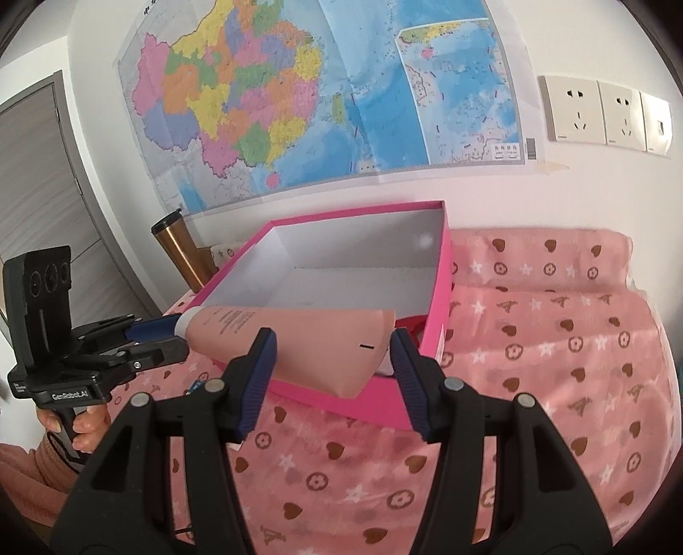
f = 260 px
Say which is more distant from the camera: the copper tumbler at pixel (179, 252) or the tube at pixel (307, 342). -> copper tumbler
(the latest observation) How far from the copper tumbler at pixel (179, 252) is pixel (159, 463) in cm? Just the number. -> 55.5
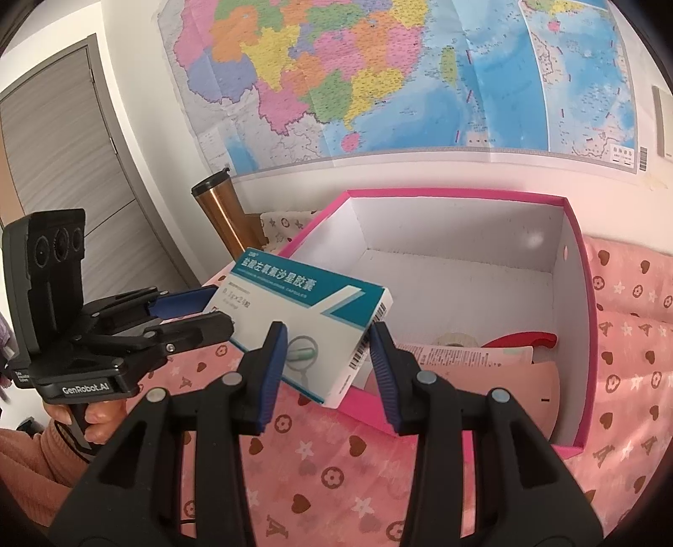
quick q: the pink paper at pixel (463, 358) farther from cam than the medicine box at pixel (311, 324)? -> yes
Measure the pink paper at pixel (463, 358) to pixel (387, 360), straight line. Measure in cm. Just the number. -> 12.2
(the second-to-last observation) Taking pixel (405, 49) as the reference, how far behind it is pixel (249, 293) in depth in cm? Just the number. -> 17.3
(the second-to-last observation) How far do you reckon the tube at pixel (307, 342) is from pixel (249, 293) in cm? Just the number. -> 29.9
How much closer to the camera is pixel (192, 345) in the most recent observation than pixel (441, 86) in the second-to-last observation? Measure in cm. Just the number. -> 11.7
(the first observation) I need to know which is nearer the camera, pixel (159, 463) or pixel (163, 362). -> pixel (159, 463)
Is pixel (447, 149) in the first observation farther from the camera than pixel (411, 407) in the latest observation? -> yes
